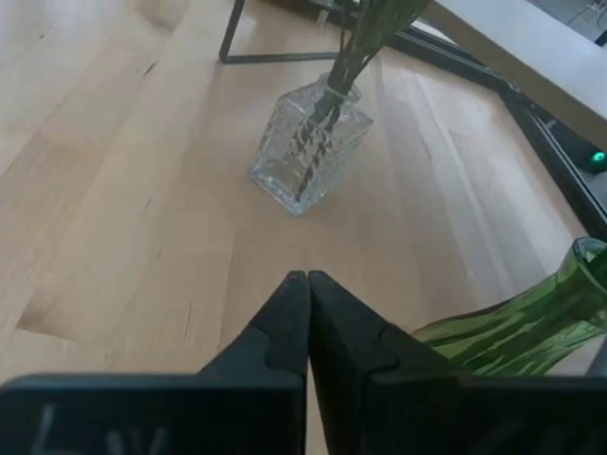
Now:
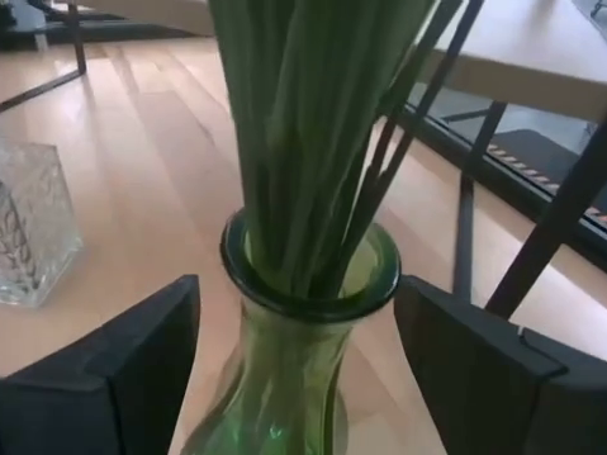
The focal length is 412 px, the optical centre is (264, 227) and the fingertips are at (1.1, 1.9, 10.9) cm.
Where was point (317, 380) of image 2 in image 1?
[547, 351]
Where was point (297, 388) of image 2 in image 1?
[537, 342]
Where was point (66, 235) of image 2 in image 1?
[330, 180]
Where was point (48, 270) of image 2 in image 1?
[315, 194]
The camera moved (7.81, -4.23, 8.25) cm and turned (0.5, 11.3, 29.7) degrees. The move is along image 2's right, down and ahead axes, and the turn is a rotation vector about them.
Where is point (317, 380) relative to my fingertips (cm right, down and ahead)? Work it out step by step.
In image 1: (547, 351)
Lens distortion: small
Corrected for the turn = (547, 351) rotated by (-0.5, -11.3, -29.7) degrees = (465, 220)
Shift in y = 220 - 380 = -160 px
Pixels from centre = 220 - 227 = -7 px
Depth = (focal length × move down - pixels from centre × move ahead) / shift = (412 × (-4.23) - (-7) × 8.25) / (-160) = (-1742.76 - (-57.75)) / (-160) = -1685.01 / (-160) = 10.5 cm
Right of the camera = (x - centre x) × depth / focal length = (317 - 264) × 10.5 / 412 = 1.4 cm
Down from the camera = (y - centre y) × depth / focal length = (380 - 227) × 10.5 / 412 = 3.9 cm
Offset = (right, down, depth) - fingertips = (1.4, 3.9, 10.5) - (1.1, 1.9, 10.9) = (0.3, 2.0, -0.4) cm
If I closed now, would that point be between the fingertips? no
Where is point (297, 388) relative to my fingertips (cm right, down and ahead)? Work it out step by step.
In image 1: (537, 342)
Lens distortion: small
Corrected for the turn = (537, 342) rotated by (-0.5, -11.3, -29.7) degrees = (454, 218)
Shift in y = 218 - 388 = -170 px
Pixels from centre = 218 - 227 = -9 px
Depth = (focal length × move down - pixels from centre × move ahead) / shift = (412 × (-4.23) - (-9) × 8.25) / (-170) = (-1742.76 - (-74.25)) / (-170) = -1668.51 / (-170) = 9.8 cm
Right of the camera = (x - centre x) × depth / focal length = (297 - 264) × 9.8 / 412 = 0.8 cm
Down from the camera = (y - centre y) × depth / focal length = (388 - 227) × 9.8 / 412 = 3.8 cm
Offset = (right, down, depth) - fingertips = (0.8, 3.8, 9.8) - (1.1, 1.9, 10.9) = (-0.3, 1.9, -1.1) cm
If I closed now, would that point be between the fingertips? maybe
